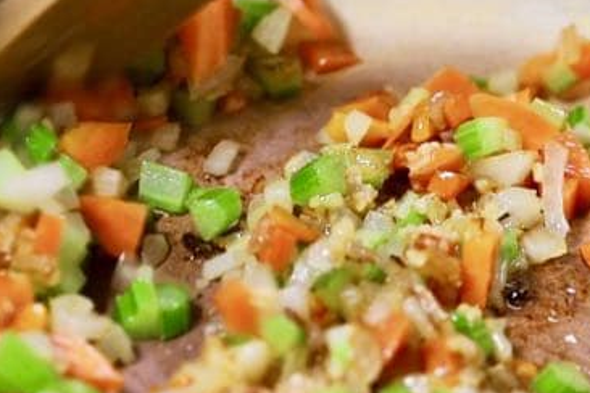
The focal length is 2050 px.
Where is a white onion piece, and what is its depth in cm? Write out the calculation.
Location: (553, 187)
Edge pixels: (553, 142), (556, 234)
Size in the image = sqrt((556 - 553)^2 + (234 - 142)^2) = 92 px
Real size ≈ 1.5 cm
Distance from the camera = focal length * real size / size in the image = 2050 * 1.5 / 92 = 33.4 cm
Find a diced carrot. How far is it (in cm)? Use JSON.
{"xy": [208, 37], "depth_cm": 34.6}
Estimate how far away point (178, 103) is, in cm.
34.5
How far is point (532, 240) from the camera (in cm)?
32.2
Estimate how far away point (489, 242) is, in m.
0.31
